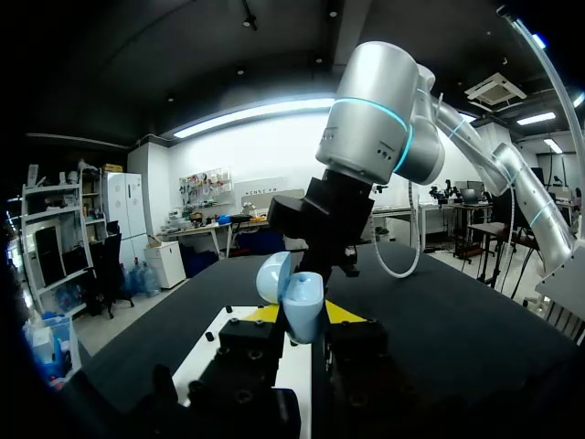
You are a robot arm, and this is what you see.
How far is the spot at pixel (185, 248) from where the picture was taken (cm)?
The camera is 280.4 cm from the spot at pixel (185, 248).
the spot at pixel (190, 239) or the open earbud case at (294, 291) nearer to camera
Pretty sure it's the open earbud case at (294, 291).
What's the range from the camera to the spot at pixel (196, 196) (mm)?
I'd say 3090 mm.
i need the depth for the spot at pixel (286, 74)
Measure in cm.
It's 234.9 cm away.
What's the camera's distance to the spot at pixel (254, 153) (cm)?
It's roughly 302.3 cm from the lens.
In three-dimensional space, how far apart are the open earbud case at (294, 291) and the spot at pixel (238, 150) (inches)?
roughly 135.5 in
